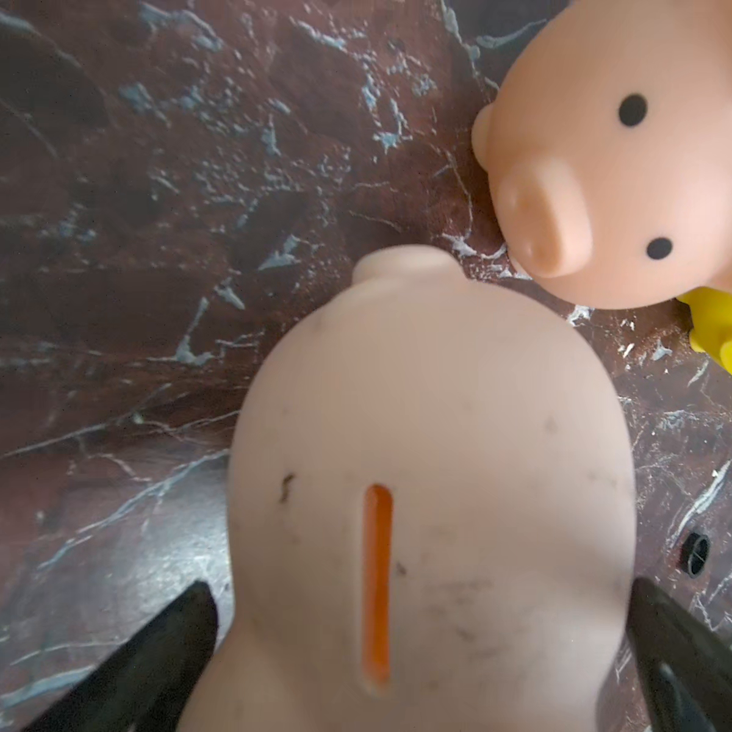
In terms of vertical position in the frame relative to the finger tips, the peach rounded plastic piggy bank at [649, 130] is further up.
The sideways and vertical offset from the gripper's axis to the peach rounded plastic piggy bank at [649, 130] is 6.2 centimeters right and 9.1 centimeters up.
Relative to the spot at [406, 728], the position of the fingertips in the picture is higher.
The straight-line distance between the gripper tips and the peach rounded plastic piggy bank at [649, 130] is 12.6 centimeters.
